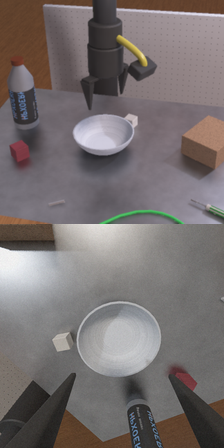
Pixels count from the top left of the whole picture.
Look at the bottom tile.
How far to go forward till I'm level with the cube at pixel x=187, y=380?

10.7 cm

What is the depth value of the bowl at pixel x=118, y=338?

24.0 cm

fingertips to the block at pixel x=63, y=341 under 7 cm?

no

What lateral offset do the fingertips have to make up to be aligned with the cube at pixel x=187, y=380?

15.8 cm to the right

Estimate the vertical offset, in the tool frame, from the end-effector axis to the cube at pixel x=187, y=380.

11.2 cm down

